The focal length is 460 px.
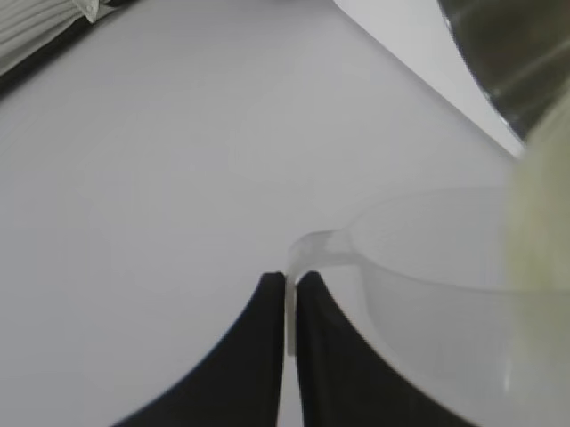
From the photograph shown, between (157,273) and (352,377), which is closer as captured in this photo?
(352,377)

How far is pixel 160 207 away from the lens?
0.572m

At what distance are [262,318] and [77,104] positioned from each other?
71.8 cm

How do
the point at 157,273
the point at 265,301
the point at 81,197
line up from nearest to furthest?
the point at 265,301 < the point at 157,273 < the point at 81,197

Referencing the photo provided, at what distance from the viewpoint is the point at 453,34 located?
0.241 meters

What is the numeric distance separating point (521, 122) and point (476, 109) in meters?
0.260

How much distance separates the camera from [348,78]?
25.87 inches

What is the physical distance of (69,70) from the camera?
30.15 inches

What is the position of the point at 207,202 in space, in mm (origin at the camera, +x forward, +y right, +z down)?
(567, -102, 1)

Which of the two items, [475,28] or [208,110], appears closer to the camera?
[475,28]

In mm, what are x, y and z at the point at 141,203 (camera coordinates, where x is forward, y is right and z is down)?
(580, -188, 2)

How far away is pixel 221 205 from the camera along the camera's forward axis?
561 mm

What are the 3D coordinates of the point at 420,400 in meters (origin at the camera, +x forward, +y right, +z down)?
(0.068, 0.019, 0.029)

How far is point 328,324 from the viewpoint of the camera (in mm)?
93

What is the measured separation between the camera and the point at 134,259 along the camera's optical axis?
53.3 cm

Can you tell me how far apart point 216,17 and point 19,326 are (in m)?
0.567

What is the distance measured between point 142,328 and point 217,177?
0.204 m

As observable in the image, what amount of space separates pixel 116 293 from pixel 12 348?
11.8 centimetres

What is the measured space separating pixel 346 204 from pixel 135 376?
28.6cm

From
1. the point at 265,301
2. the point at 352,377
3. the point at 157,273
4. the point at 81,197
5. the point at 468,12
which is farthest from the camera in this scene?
the point at 81,197

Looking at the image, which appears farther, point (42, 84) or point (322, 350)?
point (42, 84)

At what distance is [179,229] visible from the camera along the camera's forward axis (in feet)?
1.804

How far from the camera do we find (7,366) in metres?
0.481
